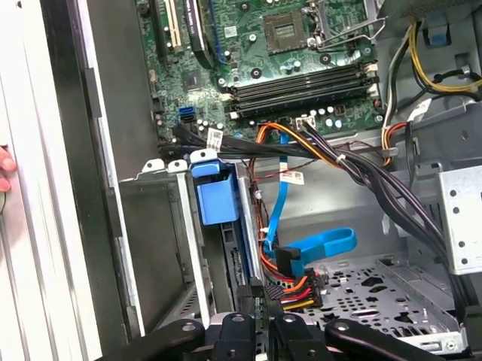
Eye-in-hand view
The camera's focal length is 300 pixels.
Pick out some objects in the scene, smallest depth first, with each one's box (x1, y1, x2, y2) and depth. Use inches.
1. blue plastic drive bracket: [191, 160, 224, 178], 7.3 in
2. blue plastic drive bracket: [197, 173, 239, 226], 7.5 in
3. blue plastic drive bracket: [283, 228, 357, 277], 8.2 in
4. black cable bundle: [306, 124, 478, 320], 9.1 in
5. open metal computer case: [0, 0, 482, 359], 9.3 in
6. black cable bundle: [404, 121, 415, 189], 9.8 in
7. black cable bundle: [158, 124, 315, 159], 10.4 in
8. yellow cable: [261, 123, 340, 168], 10.6 in
9. yellow cable: [409, 24, 482, 93], 11.5 in
10. black cable bundle: [388, 39, 409, 120], 11.9 in
11. green motherboard: [137, 0, 381, 141], 12.9 in

